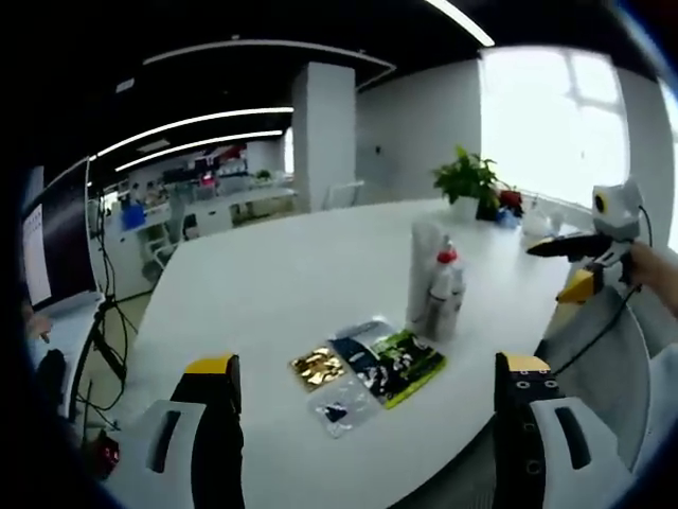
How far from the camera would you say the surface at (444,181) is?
Somewhere near 1.047 m.
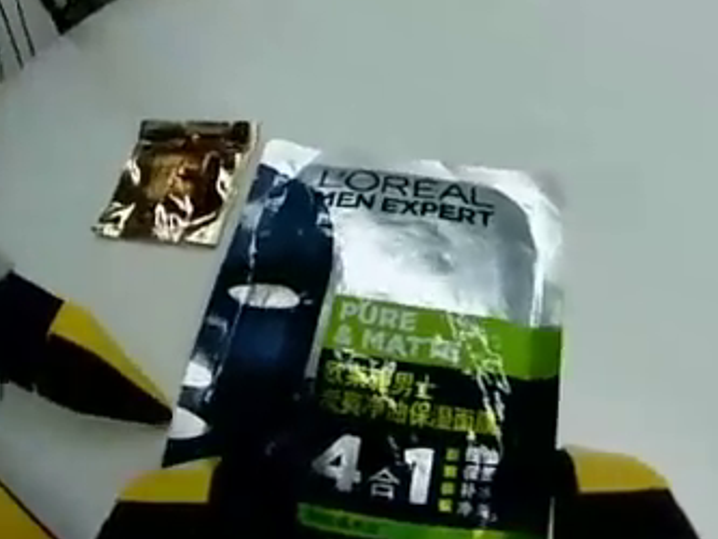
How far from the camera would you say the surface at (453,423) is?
Somewhere near 0.125 m.
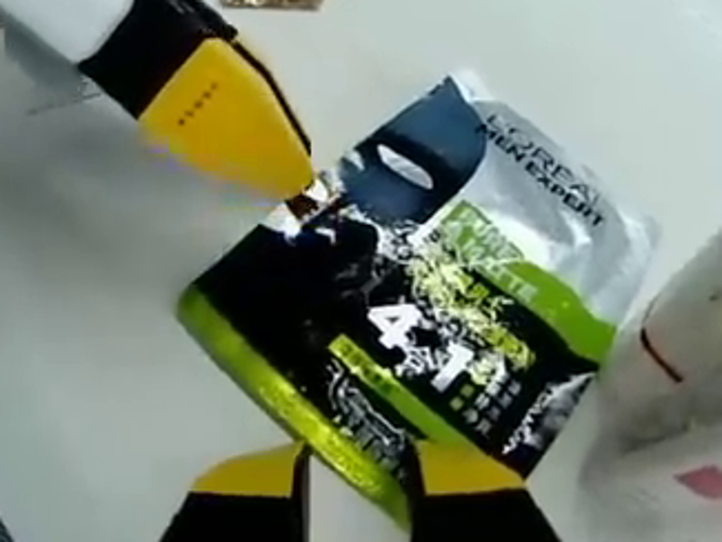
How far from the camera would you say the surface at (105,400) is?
Somewhere near 0.129 m.
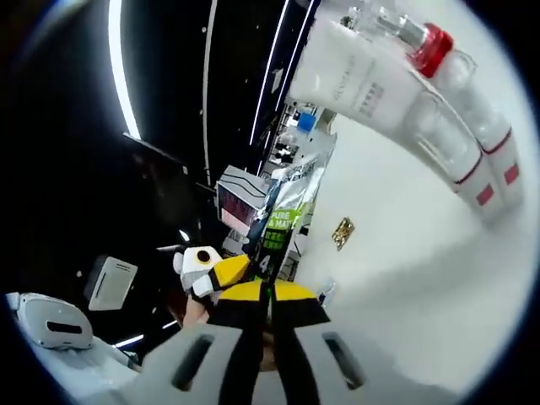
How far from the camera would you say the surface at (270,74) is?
Somewhere near 4.347 m.
